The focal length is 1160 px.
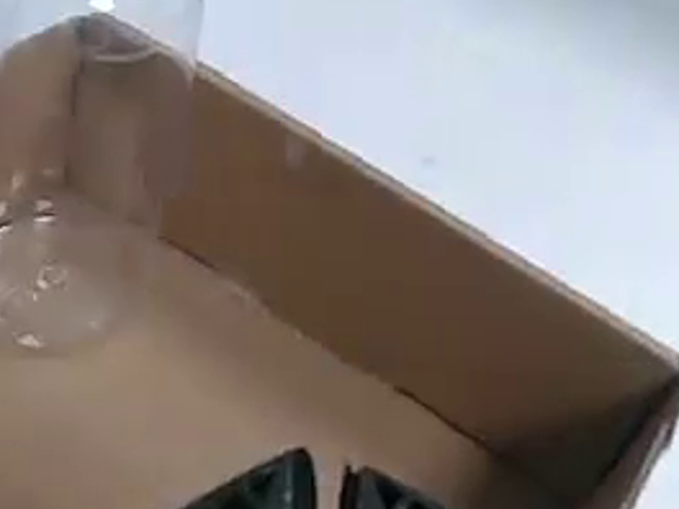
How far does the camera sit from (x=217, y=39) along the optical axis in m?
0.360

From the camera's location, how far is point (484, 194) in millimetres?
338

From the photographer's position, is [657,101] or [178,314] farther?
[657,101]

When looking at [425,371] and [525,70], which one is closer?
[425,371]

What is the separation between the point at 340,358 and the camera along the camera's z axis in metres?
0.280

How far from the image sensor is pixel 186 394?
26.3cm

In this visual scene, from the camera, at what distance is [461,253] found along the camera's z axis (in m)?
0.241

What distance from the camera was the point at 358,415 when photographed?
269 mm

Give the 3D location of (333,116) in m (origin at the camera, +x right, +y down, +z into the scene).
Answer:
(-0.002, -0.041, 0.347)

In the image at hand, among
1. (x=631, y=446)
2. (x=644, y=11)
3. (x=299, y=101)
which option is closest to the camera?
(x=631, y=446)

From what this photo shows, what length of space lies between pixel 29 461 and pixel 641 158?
0.217 meters

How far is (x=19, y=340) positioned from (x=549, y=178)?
16.7 centimetres

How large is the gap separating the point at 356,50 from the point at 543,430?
163 millimetres

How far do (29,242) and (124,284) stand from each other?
0.080 feet

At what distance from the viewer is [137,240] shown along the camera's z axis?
9.90 inches

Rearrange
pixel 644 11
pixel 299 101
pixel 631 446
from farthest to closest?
pixel 644 11, pixel 299 101, pixel 631 446

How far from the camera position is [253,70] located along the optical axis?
1.162ft

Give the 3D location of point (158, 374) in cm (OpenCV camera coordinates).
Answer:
(-4.1, 2.7, 26.5)

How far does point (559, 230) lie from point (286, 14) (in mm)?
115

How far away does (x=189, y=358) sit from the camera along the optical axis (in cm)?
27.0

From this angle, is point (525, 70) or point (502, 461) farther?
point (525, 70)

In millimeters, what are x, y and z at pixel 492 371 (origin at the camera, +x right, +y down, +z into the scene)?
(34, 26, 253)

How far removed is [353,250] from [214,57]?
0.119 m
